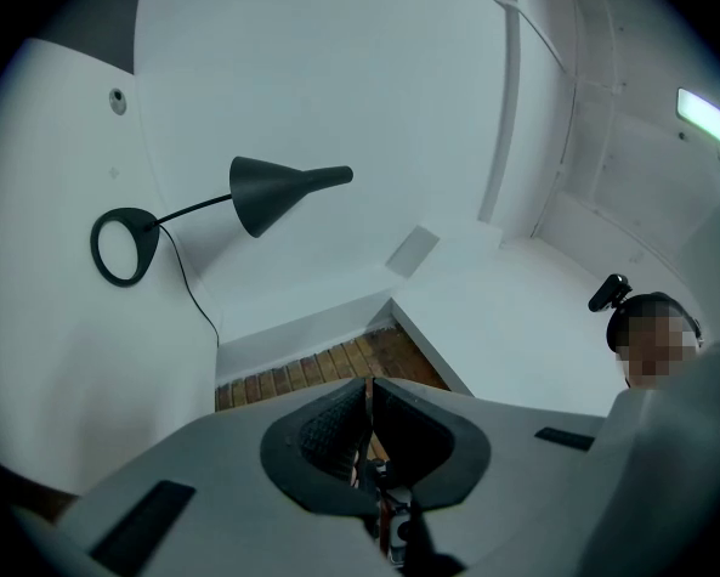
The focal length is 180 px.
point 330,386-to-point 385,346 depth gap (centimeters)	58.3
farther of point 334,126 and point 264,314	point 264,314
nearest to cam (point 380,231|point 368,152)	point 368,152
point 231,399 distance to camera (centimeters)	49.3
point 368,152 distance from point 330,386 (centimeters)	58.6
